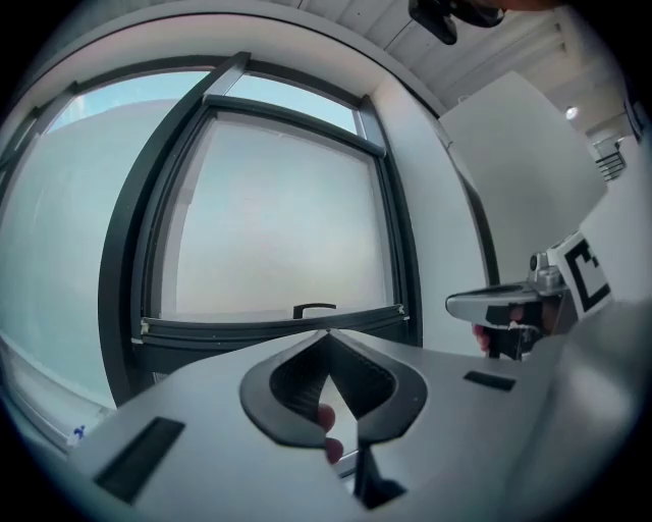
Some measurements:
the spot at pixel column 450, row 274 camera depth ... 45.5cm
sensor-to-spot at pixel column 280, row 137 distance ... 54.1cm
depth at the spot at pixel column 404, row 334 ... 54.4cm
